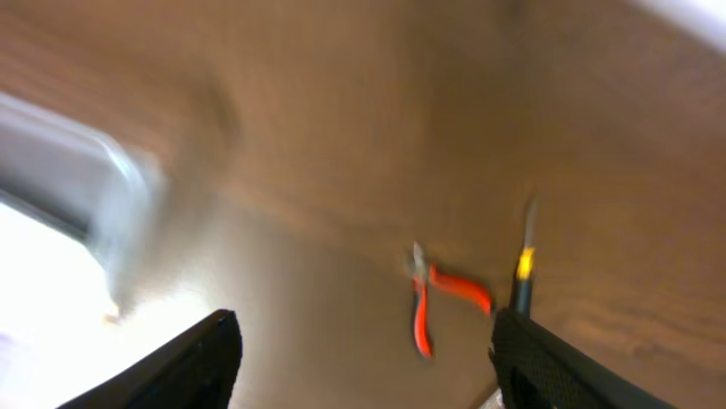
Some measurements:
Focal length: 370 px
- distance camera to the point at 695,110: 396mm.
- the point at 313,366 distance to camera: 342mm.
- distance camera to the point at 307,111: 325mm.
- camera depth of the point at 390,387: 356mm.
